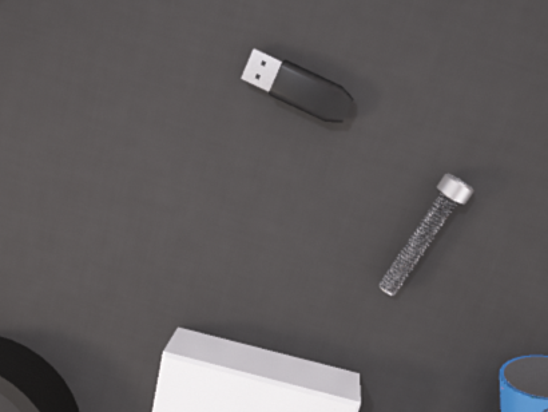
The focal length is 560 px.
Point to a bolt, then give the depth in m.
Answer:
(427,232), 0.219 m

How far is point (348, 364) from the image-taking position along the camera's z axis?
24.7 cm

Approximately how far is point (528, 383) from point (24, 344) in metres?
0.22

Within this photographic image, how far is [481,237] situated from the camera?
8.90 inches

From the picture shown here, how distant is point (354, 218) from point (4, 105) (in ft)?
0.50

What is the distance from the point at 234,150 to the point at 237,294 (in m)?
0.06

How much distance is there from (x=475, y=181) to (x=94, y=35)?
0.16 m

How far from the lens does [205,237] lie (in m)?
0.24

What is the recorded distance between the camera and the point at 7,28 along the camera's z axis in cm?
22.7

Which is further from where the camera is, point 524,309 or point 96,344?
point 96,344

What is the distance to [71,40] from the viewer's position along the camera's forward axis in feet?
0.74

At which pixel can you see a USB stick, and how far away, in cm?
(298, 87), 21.1 cm

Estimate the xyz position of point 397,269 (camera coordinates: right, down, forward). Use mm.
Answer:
(49, 25, 224)

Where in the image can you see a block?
(257, 395)

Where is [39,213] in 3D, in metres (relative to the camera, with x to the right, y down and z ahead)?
(-0.102, 0.003, 0.246)

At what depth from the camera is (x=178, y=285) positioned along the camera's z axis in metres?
0.25

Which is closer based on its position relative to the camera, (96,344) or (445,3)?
(445,3)

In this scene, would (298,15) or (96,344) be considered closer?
(298,15)

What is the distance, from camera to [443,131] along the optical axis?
21.8 cm

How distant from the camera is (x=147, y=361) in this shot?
0.847 feet
